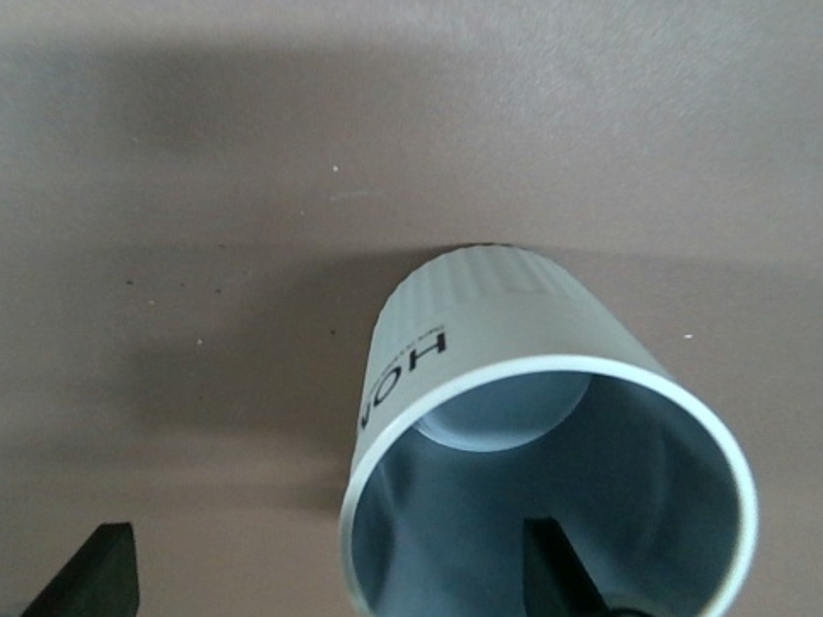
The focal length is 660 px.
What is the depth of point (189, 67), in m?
0.187
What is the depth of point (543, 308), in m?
0.150
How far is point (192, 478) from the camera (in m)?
0.233
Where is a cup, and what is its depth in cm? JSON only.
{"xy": [516, 407], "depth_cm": 21.6}
